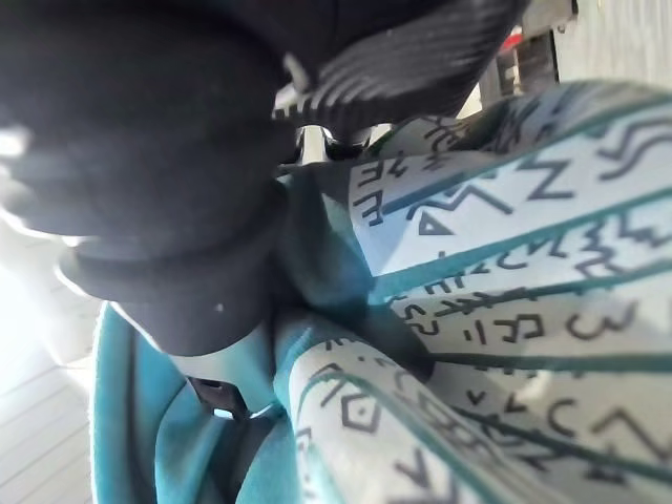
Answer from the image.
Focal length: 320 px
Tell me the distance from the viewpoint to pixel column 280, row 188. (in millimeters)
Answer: roughly 66 mm
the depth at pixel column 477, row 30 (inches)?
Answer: roughly 2.7 in
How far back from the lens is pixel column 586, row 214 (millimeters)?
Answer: roughly 50 mm
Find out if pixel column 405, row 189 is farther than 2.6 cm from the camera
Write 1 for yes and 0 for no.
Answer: 1
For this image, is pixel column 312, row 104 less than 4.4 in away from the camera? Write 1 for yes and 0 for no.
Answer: 1
